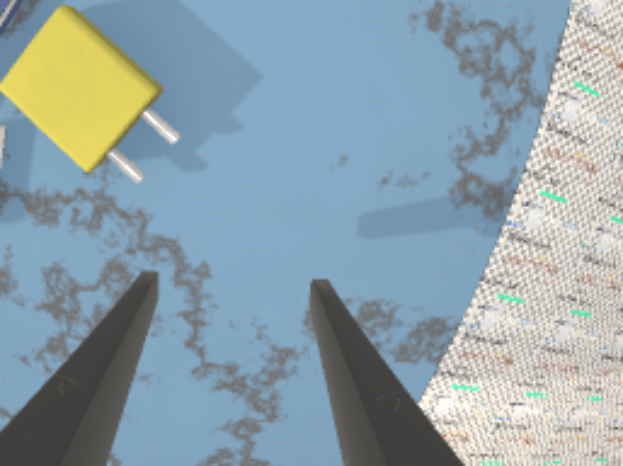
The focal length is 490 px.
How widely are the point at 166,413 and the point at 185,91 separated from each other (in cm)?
14.3

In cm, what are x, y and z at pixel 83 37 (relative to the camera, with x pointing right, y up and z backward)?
(-7.4, 6.2, -13.7)

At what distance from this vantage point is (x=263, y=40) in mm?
162

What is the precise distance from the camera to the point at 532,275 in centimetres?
116.7

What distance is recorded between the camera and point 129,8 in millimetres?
151

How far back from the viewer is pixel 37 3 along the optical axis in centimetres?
14.5

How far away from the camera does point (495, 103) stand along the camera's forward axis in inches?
7.15

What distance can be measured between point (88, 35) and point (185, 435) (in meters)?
0.178

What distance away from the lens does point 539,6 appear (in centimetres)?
17.1

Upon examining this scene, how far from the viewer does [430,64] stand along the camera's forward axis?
0.173 m

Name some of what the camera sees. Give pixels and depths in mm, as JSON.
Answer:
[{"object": "plug", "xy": [83, 91], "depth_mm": 143}]

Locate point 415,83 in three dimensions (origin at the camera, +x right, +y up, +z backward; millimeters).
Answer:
(40, 54, -175)

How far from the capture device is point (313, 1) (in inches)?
6.28
